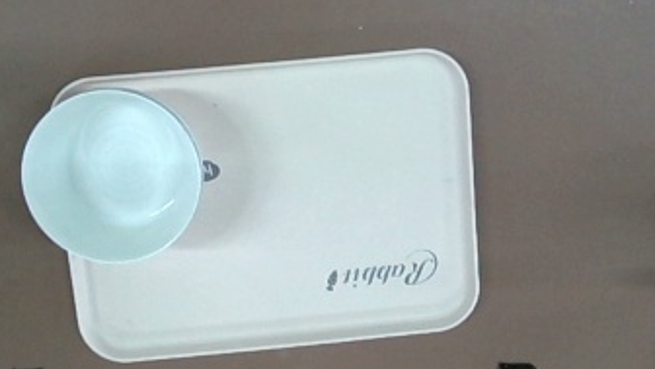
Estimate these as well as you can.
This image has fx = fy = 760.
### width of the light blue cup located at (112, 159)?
Approximately 12.0 cm.

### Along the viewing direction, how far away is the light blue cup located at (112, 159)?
Approximately 54.7 cm.

